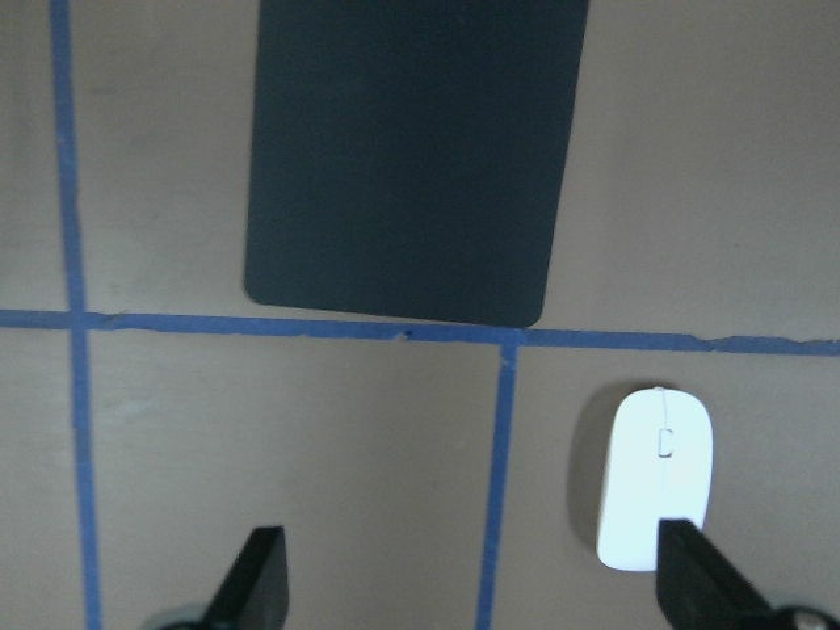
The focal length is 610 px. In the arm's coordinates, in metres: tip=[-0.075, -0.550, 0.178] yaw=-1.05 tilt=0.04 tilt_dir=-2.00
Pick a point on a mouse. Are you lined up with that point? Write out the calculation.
Mouse: pixel (658, 471)
Going straight down, the gripper lands at: (436, 370)
Offset right in the picture: about 0.121 m
Offset up in the picture: about -0.057 m
Picture right, in the arm's axes = (cos(yaw), sin(yaw)) = (cos(-1.05), sin(-1.05)) = (0.498, -0.867)
Picture up, in the arm's axes = (-sin(yaw), cos(yaw)) = (0.867, 0.498)
Move = offset right * picture right + offset up * picture up = 0.121 * (0.498, -0.867) + (-0.057) * (0.867, 0.498) = (0.011, -0.133) m
New position = tip + move = (-0.075, -0.550) + (0.011, -0.133) = (-0.064, -0.683) m
Length of the move = sqrt(0.011^2 + (-0.133)^2) = 0.133 m
Lined up (within 0.02 m)? 0.133 >= 0.02, so no
